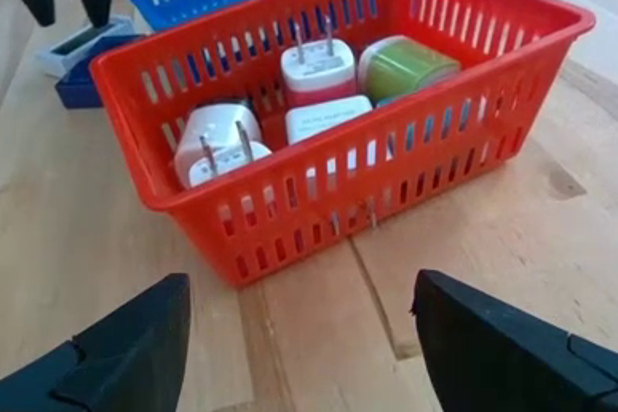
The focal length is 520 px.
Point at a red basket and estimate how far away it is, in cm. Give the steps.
Pixel: (264, 216)
Endpoints: (134, 184), (584, 11)
Span in the image = sqrt((584 - 134)**2 + (184 - 11)**2) = 482 px
Real span ~ 15.2 cm
Depth = focal length * real span / span in the image = 520 * 15.2 / 482 = 16.4 cm
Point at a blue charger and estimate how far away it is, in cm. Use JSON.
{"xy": [77, 88], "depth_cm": 30.2}
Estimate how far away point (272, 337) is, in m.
0.170
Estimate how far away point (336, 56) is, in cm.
21.8
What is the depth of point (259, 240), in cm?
16.9
